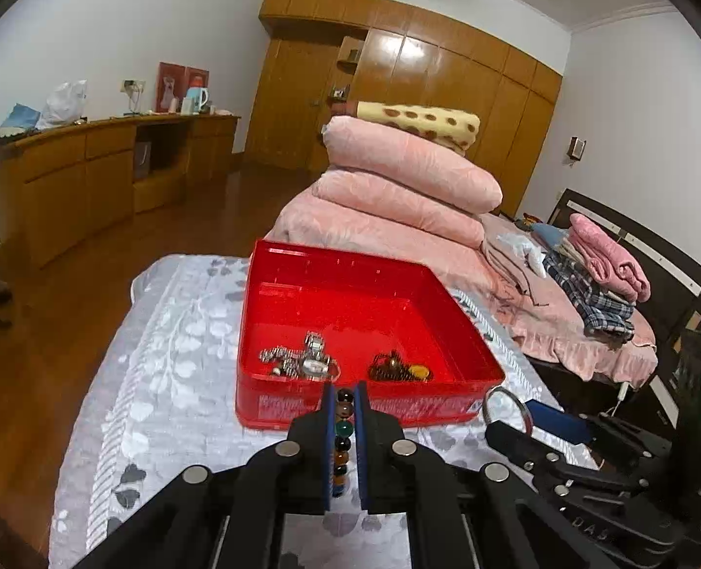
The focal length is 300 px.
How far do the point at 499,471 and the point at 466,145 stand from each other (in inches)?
45.43

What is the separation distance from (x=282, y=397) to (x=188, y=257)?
31.5 centimetres

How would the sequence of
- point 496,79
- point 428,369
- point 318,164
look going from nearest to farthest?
point 428,369 < point 496,79 < point 318,164

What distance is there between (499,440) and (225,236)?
1662 mm

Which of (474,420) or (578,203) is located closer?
(474,420)

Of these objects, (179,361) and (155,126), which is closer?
(179,361)

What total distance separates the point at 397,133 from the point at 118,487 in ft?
3.487

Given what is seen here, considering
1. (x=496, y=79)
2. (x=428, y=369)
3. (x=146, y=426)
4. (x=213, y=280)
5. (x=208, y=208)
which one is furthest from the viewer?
(x=496, y=79)

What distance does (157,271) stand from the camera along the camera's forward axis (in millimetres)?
358

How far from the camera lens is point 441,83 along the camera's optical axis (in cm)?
263.5

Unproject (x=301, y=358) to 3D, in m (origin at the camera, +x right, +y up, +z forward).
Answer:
(-0.046, -0.070, 0.277)

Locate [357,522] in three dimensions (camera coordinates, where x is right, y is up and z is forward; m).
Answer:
(0.006, -0.171, 0.168)

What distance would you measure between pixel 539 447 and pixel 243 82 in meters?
3.958

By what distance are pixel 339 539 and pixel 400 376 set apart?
0.169m

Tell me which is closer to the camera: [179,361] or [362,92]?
[179,361]

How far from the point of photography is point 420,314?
0.441 metres

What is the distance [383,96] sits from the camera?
9.115 ft

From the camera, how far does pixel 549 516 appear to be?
0.039 metres

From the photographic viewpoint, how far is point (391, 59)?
256.1cm

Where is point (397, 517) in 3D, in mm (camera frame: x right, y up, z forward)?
(38, -176, 177)

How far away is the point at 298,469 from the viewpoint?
6.7cm

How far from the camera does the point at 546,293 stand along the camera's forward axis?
0.931 metres

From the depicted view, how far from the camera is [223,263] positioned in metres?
0.415
